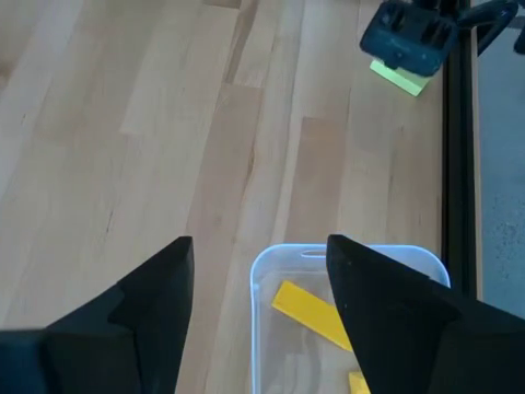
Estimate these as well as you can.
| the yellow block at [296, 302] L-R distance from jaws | Right by 5 centimetres |
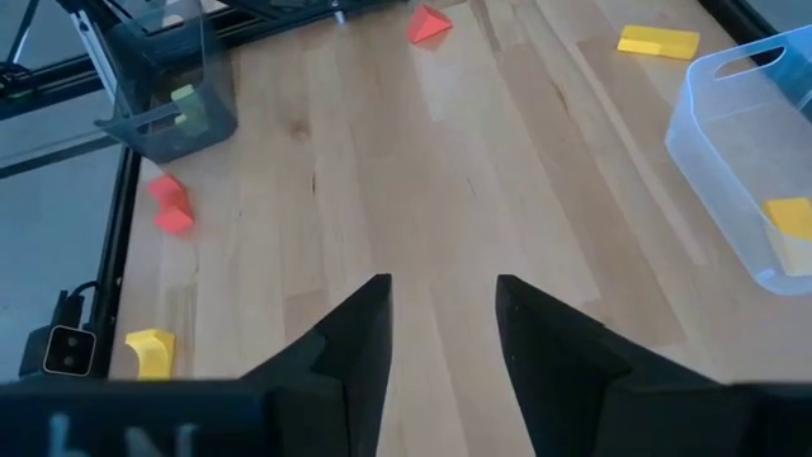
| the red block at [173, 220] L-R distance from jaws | Left by 26 centimetres |
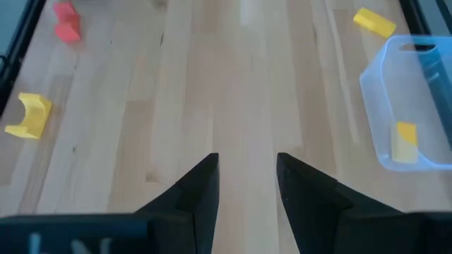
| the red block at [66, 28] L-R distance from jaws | Left by 28 centimetres |
